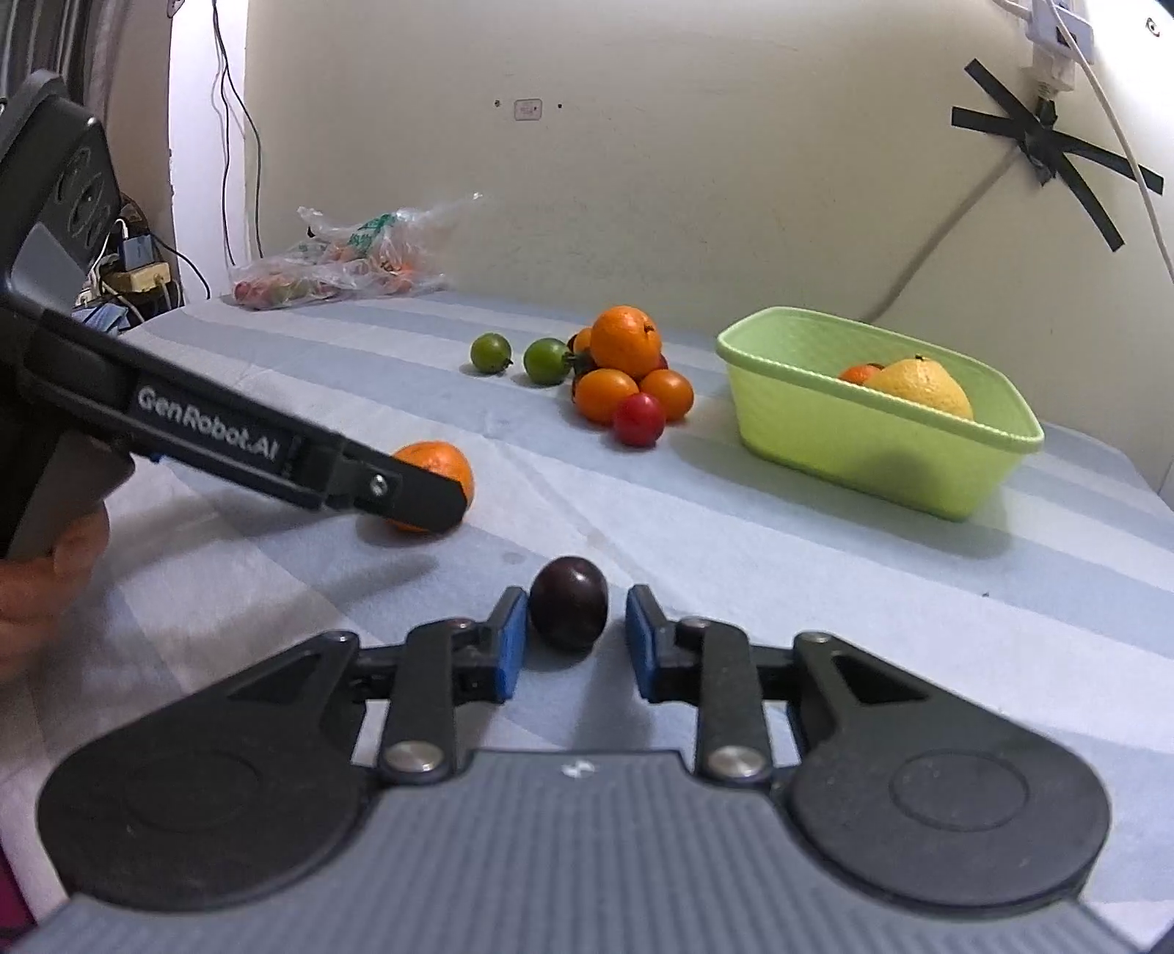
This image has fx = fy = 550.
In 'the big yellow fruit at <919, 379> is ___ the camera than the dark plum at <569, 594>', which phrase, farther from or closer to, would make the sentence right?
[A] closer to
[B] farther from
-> [B]
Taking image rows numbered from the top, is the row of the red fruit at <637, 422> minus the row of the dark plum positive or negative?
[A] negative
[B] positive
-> [A]
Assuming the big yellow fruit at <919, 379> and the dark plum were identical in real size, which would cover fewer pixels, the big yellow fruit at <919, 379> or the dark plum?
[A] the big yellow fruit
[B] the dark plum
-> [A]
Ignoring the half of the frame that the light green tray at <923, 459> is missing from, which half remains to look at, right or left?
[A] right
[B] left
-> [A]
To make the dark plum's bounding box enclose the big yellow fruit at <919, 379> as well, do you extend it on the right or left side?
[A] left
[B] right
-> [B]
